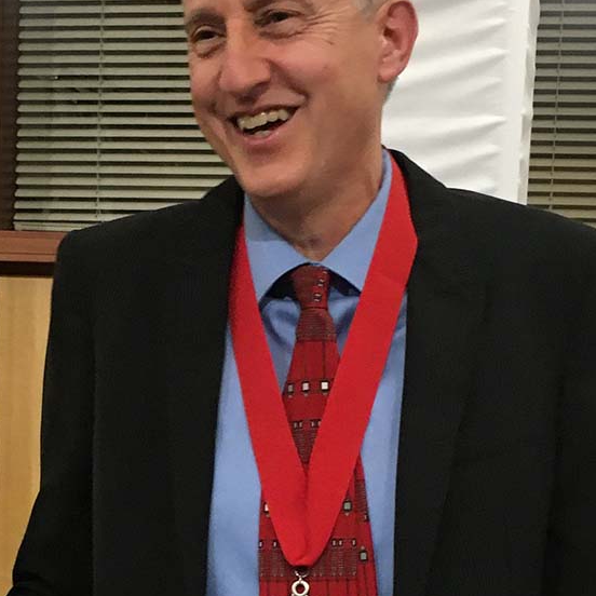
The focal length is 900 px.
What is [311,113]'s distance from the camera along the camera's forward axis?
0.94m

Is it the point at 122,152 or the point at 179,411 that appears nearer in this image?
the point at 179,411

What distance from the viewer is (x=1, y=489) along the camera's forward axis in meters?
2.48

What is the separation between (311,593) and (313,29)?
583 mm

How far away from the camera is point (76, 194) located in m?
2.53

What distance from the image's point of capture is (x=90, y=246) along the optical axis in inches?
44.4

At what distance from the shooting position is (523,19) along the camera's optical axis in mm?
1395

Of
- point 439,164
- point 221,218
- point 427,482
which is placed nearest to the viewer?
point 427,482

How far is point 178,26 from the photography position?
248 cm

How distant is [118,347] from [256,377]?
17cm

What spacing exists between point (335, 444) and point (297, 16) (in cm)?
45

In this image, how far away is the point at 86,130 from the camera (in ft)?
8.26

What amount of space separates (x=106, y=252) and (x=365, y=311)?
0.34 meters

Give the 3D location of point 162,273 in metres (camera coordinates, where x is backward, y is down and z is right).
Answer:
(-1.09, -0.03, -0.16)

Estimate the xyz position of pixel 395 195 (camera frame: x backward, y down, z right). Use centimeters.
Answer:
(-107, -12, 12)

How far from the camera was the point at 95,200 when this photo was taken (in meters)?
2.53

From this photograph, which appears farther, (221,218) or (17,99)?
(17,99)

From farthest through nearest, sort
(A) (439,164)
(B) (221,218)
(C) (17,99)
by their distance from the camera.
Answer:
1. (C) (17,99)
2. (A) (439,164)
3. (B) (221,218)

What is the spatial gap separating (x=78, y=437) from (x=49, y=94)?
1.65m

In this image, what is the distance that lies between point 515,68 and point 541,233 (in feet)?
1.56

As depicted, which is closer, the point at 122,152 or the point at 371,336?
the point at 371,336

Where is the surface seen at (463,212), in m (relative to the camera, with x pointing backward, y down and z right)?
(-1.06, -0.10, 0.19)

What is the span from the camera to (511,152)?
4.62ft
